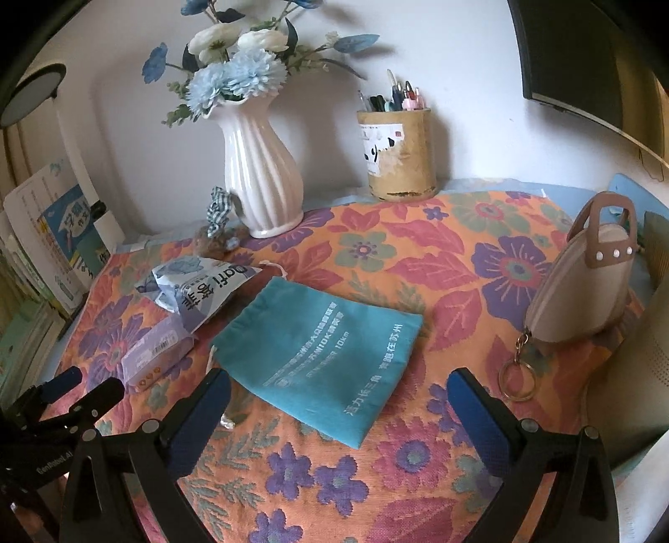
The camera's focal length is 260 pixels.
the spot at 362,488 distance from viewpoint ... 10.1 centimeters
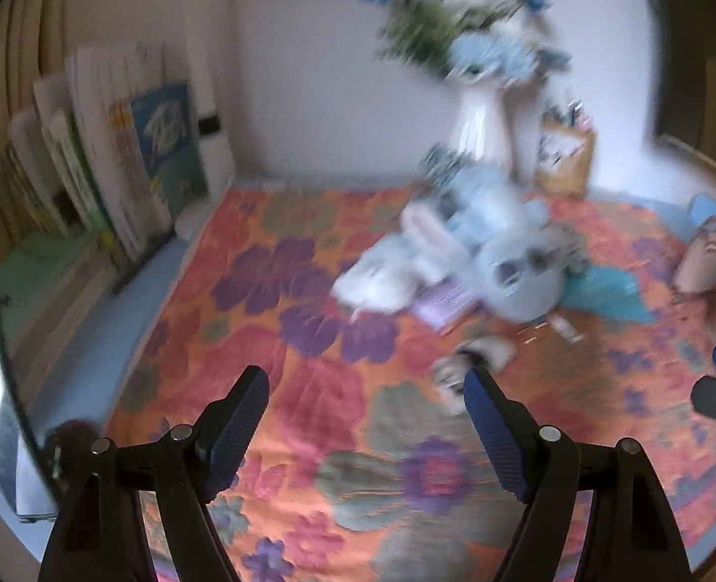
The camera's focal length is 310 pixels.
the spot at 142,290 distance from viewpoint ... 28.0 centimeters
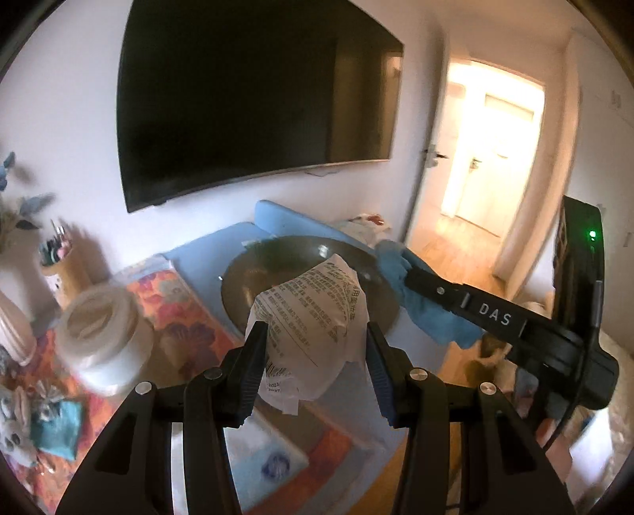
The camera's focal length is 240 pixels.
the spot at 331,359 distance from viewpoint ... 11.6 centimeters
